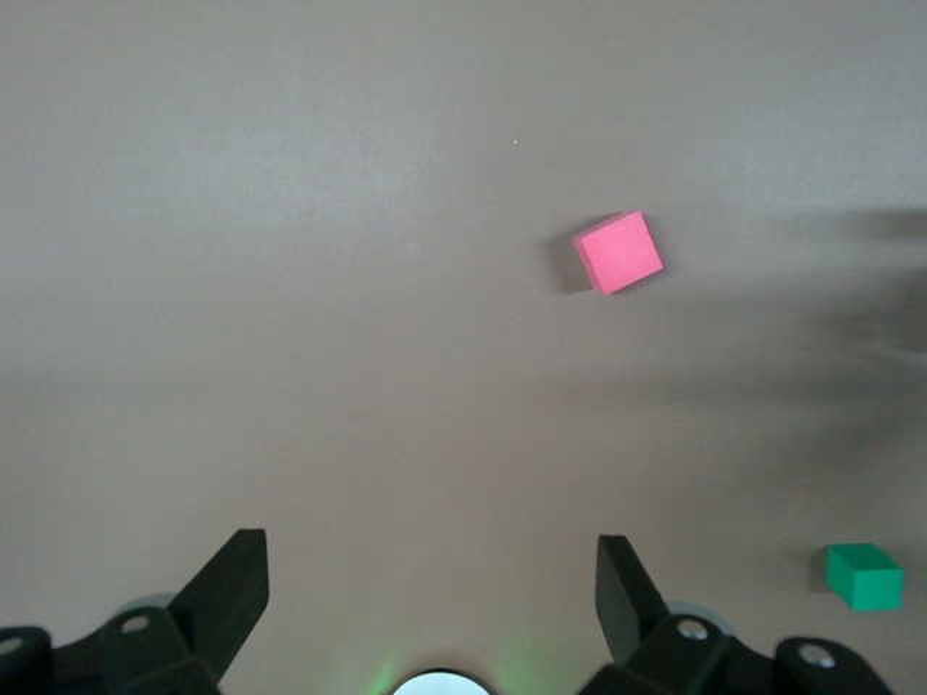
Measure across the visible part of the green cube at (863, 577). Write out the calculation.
Actual span ≈ 7.3 cm
Edges: (863, 543), (863, 611)
Span in the image = 611 − 543 = 68 px
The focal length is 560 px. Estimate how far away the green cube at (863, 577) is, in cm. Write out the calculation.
Depth = focal length × actual span / span in the image = 560 × 7.3 / 68 = 60.1 cm
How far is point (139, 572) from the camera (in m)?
0.697
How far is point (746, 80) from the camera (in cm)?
54.0
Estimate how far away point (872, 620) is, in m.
0.661
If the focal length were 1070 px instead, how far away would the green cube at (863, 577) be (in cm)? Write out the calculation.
Depth = focal length × actual span / span in the image = 1070 × 7.3 / 68 = 114.9 cm
